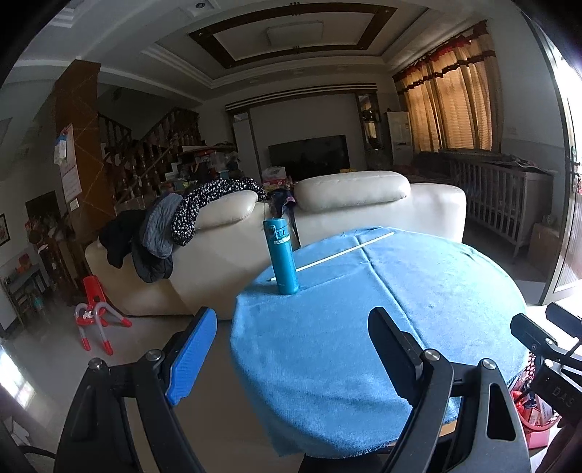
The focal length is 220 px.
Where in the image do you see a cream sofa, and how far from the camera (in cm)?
(327,218), 95.5 cm

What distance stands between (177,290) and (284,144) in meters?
3.958

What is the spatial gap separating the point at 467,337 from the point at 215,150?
3.646 meters

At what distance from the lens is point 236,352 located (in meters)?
0.440

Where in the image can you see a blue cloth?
[339,340]

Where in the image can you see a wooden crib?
(509, 204)

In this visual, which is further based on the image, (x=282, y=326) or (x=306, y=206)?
(x=306, y=206)

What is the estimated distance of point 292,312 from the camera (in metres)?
0.560

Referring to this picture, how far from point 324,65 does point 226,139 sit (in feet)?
8.437

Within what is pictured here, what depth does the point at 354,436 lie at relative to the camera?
0.241 metres

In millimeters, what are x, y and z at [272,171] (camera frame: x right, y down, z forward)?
(-246, -1102, 3021)

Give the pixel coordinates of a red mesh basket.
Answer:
(535, 411)

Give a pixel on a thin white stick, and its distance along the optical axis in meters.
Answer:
(346, 251), 0.813 meters

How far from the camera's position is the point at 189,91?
10.310 ft

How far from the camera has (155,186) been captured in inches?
104.20

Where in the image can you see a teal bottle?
(282, 255)

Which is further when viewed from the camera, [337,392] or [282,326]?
[282,326]

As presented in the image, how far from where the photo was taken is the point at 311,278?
69.2cm

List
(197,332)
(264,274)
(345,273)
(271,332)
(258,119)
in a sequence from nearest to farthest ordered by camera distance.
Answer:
(197,332)
(271,332)
(345,273)
(264,274)
(258,119)

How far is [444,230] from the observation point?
892 mm

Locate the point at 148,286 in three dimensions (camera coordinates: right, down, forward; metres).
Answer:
(-0.922, 0.245, 1.234)

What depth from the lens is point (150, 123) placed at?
3364 mm

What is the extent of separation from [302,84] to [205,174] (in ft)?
9.643
